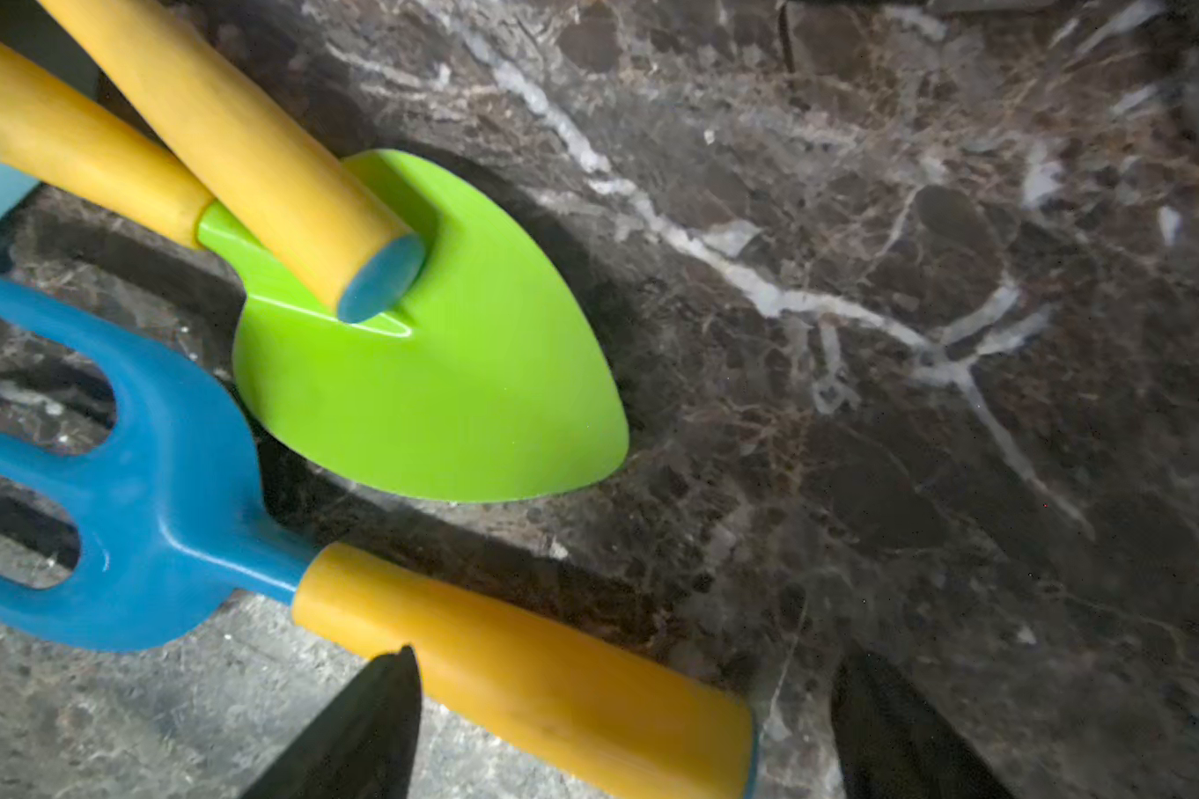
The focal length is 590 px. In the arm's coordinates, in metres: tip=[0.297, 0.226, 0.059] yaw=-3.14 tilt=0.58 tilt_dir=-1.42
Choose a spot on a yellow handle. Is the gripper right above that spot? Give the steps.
Yellow handle: at (107, 172)
Going straight down, the gripper lands at: (641, 586)
Error right in the picture: about -0.124 m
Error up in the picture: about 0.089 m
Picture right, in the arm's axes = (cos(yaw), sin(yaw)) = (cos(-3.14), sin(-3.14)) = (-1.000, -0.002)
Picture up, in the arm's axes = (-sin(yaw), cos(yaw)) = (0.002, -1.000)
Move = error right * picture right + error up * picture up = -0.124 * (-1.000, -0.002) + 0.089 * (0.002, -1.000) = (0.124, -0.089) m
Target = tip + move = (0.297, 0.226) + (0.124, -0.089) = (0.421, 0.137) m
Distance to move = sqrt(0.124^2 + (-0.089)^2) = 0.153 m
Lined up (within 0.02 m)? 0.153 >= 0.02, so no
